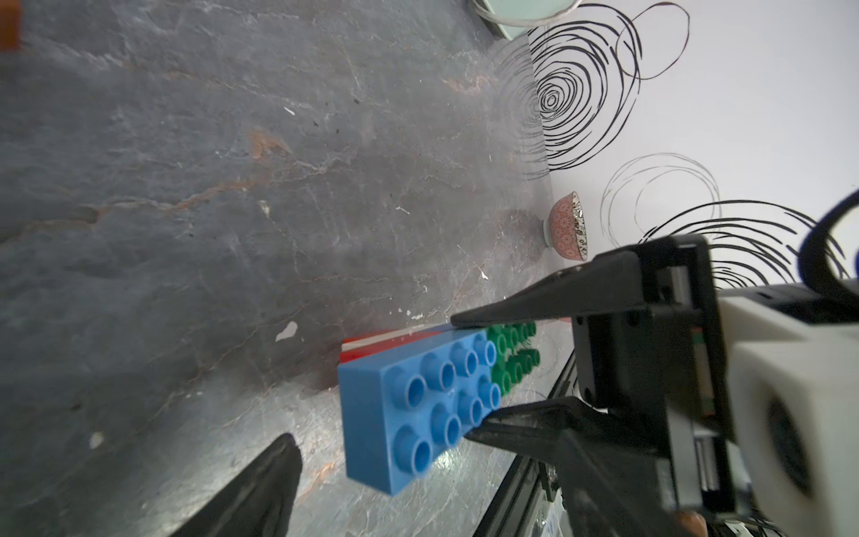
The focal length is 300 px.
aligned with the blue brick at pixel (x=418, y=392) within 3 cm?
Yes.
